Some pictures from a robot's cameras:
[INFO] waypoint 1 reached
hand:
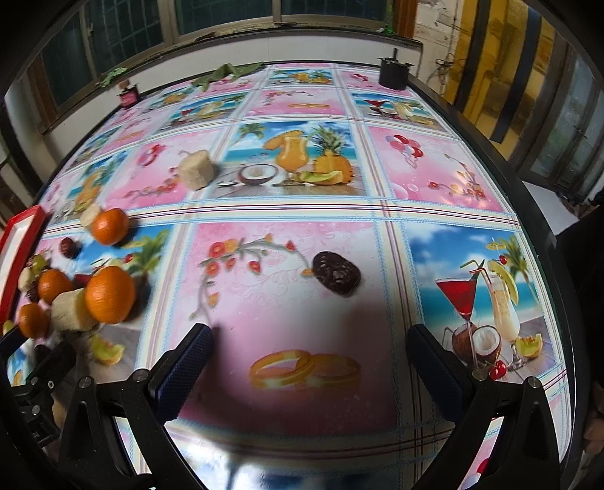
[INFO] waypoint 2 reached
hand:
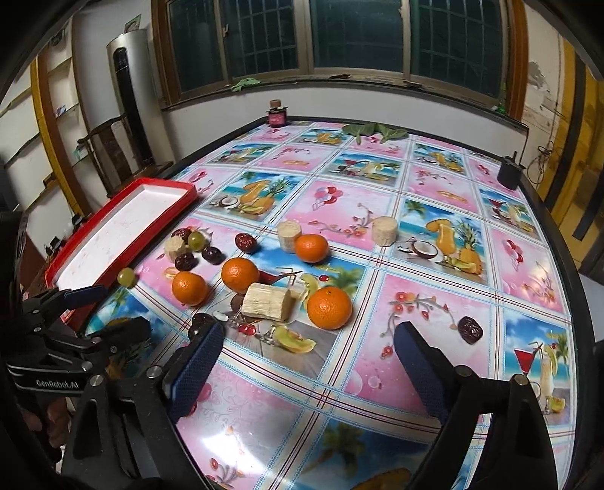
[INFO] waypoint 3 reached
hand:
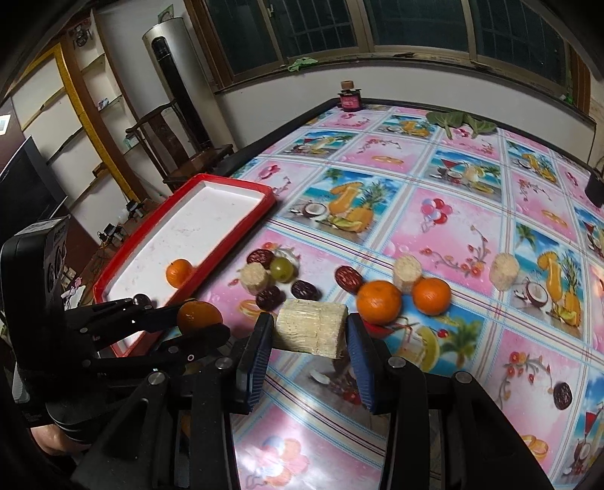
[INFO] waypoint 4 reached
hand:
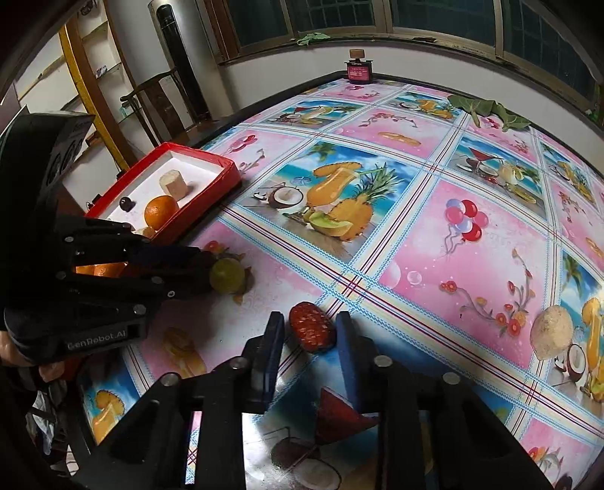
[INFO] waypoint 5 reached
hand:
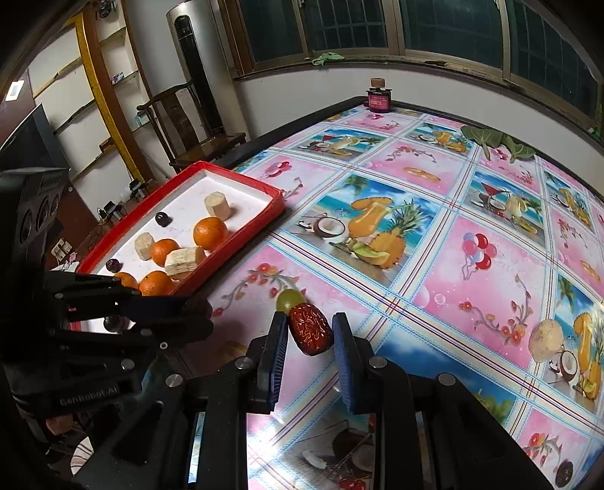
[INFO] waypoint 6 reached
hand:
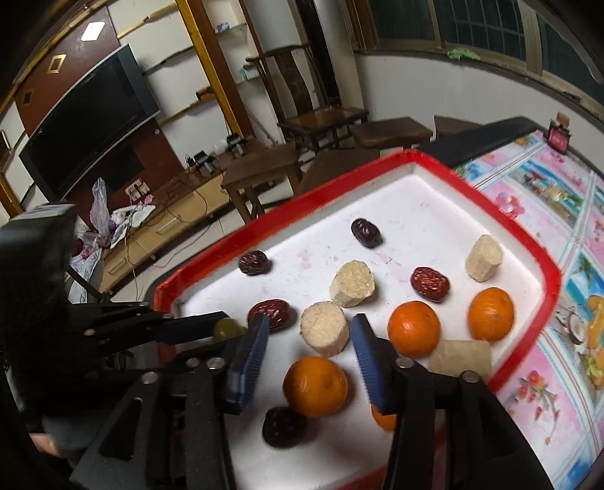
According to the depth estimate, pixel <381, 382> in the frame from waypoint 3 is 69 mm from the camera.
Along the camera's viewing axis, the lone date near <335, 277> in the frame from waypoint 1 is 116 mm out.
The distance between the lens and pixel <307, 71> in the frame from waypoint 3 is 1141 mm.
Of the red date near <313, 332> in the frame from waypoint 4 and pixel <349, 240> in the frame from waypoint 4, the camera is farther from pixel <349, 240> in the frame from waypoint 4.
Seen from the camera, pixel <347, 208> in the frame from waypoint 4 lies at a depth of 181 mm.
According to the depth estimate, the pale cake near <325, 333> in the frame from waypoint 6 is 131 mm from the camera.
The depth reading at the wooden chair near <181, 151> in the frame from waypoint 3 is 1427 mm.
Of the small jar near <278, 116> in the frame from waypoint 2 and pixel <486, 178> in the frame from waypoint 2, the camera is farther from the small jar near <278, 116> in the frame from waypoint 2.
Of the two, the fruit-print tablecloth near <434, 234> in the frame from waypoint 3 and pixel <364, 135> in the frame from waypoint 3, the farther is pixel <364, 135> in the frame from waypoint 3.
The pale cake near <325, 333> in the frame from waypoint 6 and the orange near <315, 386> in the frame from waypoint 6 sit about 34 mm from each other.
